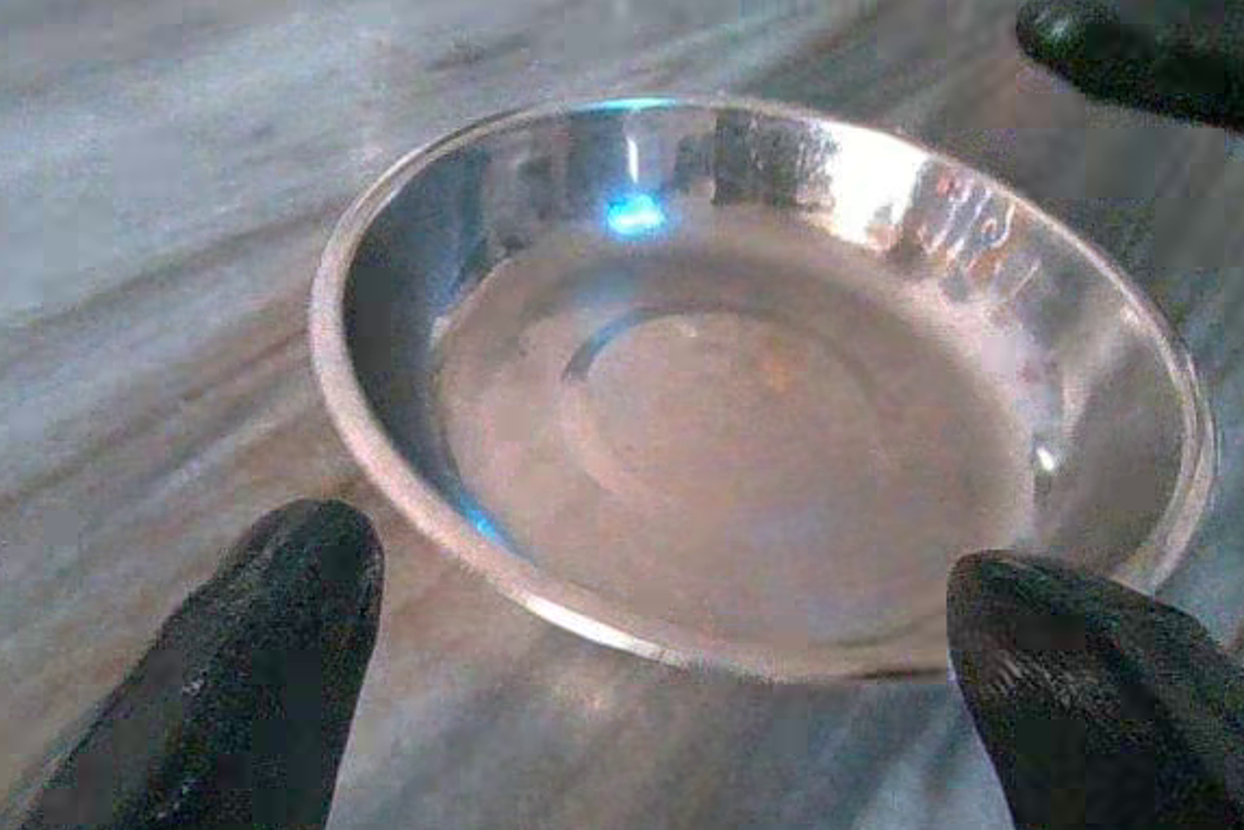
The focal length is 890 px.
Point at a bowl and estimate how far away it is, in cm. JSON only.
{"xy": [708, 370], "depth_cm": 18.8}
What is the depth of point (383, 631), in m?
0.132
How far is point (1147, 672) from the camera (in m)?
0.067
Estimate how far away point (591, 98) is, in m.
0.243
